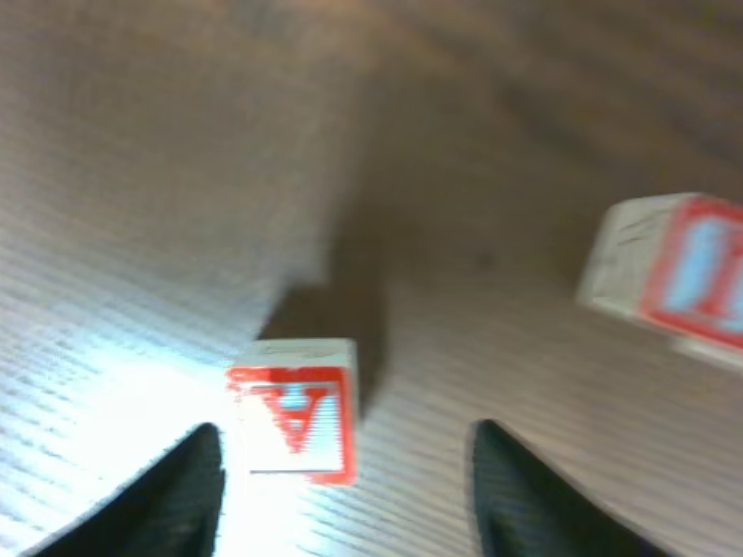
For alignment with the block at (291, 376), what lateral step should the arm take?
left 11 millimeters
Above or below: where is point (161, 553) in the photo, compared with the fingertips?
below
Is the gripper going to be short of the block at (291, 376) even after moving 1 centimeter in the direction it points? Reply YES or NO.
YES
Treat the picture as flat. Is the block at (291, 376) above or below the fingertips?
above
